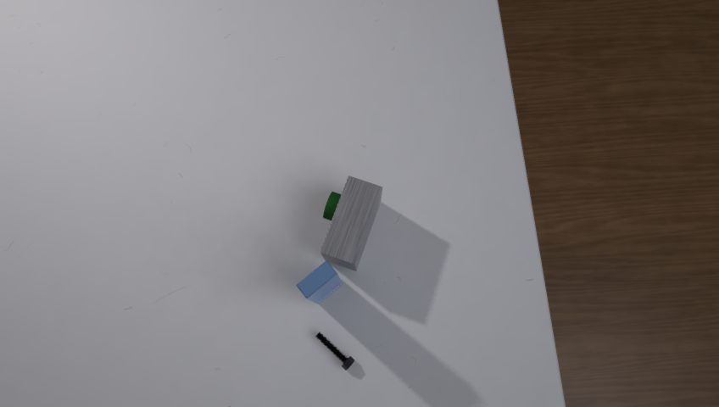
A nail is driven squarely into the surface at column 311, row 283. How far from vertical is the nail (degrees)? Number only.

0

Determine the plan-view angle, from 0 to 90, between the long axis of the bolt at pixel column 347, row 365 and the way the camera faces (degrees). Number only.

46

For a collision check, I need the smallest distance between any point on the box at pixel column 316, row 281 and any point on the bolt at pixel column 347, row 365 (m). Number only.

0.022

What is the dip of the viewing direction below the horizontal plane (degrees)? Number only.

75

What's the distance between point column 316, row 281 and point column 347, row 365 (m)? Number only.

0.099

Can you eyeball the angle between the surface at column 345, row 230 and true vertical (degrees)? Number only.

90

